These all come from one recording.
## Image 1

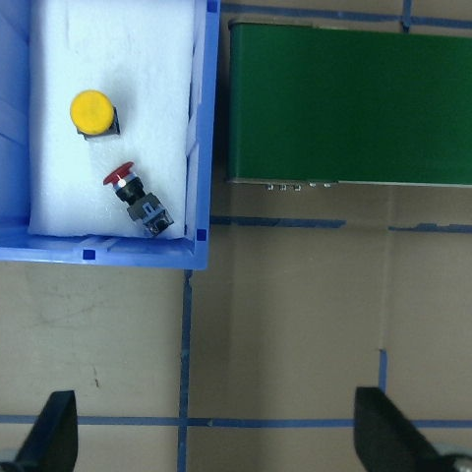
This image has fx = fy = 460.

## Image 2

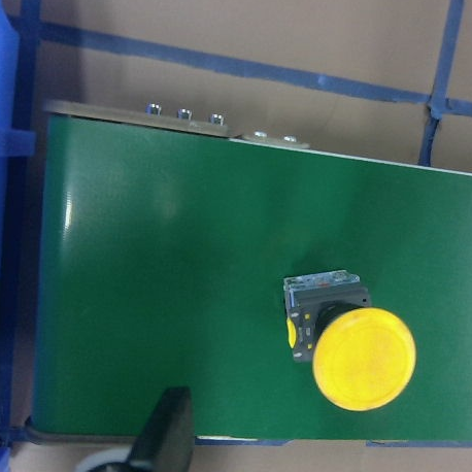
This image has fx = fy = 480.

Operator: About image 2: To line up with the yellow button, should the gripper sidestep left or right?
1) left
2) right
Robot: 2
